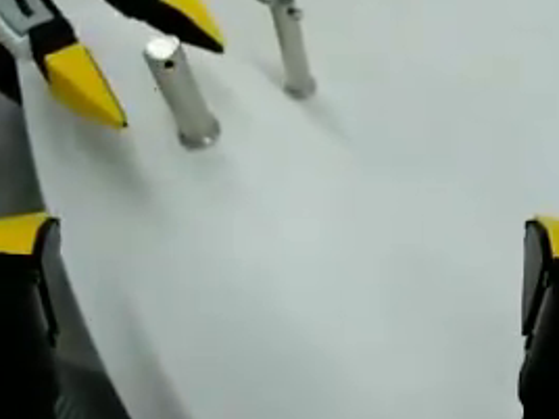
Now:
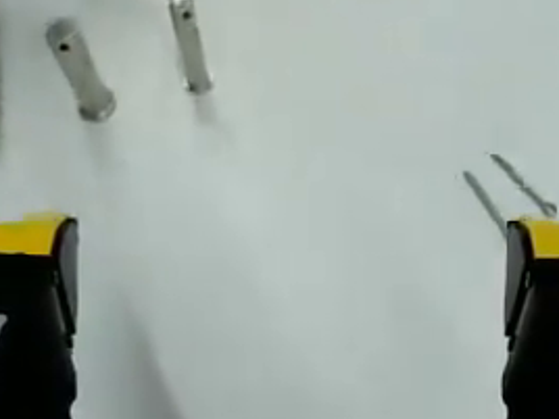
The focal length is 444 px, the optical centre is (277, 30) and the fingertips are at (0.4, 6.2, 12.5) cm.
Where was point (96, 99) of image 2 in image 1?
[199, 124]
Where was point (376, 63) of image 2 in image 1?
[460, 36]
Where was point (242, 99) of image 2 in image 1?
[345, 97]
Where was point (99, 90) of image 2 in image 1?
[201, 114]
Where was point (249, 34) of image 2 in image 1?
[332, 38]
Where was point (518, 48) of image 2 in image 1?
out of view
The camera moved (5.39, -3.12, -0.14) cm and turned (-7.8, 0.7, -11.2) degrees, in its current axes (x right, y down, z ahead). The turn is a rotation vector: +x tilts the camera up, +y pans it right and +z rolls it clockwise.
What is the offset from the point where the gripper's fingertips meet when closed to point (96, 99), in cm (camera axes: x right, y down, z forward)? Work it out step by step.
Match in image 1: (199, 124)
Lens distortion: too large to triangulate
Depth by eye: about 23.8 cm
Right of the camera: about -10.4 cm
Down from the camera: about 4.0 cm
Offset = (right, down, depth) - fingertips = (-10.4, 4.0, 23.8) - (0.4, 6.2, 12.5) = (-10.8, -2.2, 11.3) cm
Would closing now pinch that exact spot? no
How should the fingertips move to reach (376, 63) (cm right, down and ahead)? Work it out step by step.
Match in image 1: (460, 36)
Lens distortion: too large to triangulate
Depth by eye: about 27.2 cm
Right of the camera: about 6.2 cm
Down from the camera: about 2.1 cm
Offset = (right, down, depth) - fingertips = (6.2, 2.1, 27.2) - (0.4, 6.2, 12.5) = (5.8, -4.1, 14.7) cm
Would closing now pinch that exact spot? no
